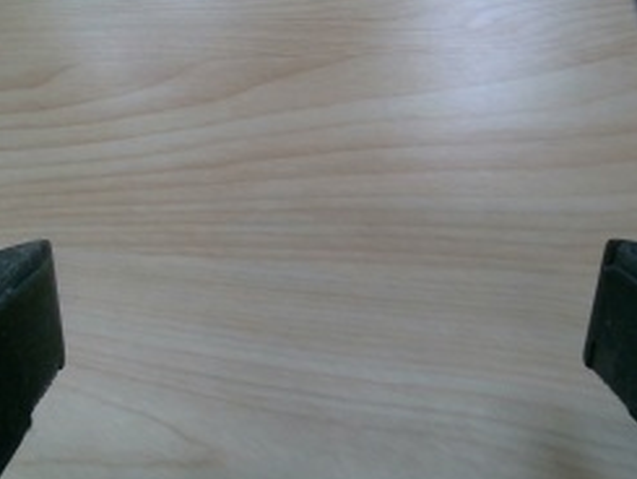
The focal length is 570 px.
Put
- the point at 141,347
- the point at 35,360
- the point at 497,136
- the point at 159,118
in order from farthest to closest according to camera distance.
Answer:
the point at 159,118 > the point at 497,136 > the point at 141,347 > the point at 35,360

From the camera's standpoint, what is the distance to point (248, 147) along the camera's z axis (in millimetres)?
175

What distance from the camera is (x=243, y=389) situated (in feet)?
0.414

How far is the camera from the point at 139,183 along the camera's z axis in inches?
6.72

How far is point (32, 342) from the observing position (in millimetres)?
79

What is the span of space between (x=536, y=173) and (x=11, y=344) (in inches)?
5.22

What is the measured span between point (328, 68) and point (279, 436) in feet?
0.413

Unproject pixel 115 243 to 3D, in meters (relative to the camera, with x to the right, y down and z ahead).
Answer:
(-0.058, 0.001, 0.157)

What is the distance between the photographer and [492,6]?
0.672 ft

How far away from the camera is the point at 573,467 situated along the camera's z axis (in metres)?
0.109

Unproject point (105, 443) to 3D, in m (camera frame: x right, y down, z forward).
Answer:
(-0.047, 0.045, 0.122)

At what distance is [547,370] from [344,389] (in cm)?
4.2

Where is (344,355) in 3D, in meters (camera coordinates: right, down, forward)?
(0.006, 0.026, 0.129)

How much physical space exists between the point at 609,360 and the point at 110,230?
12.9 centimetres

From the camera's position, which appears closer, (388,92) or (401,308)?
(401,308)

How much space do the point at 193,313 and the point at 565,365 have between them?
0.278 feet

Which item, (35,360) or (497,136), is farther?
(497,136)

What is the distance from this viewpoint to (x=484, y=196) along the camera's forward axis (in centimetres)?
15.2

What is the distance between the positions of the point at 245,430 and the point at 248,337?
0.074ft

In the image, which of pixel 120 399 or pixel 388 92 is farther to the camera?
pixel 388 92

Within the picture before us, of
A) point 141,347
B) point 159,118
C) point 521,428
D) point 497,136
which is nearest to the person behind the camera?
point 521,428

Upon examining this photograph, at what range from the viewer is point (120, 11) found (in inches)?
9.43

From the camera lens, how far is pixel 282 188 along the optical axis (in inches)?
6.40
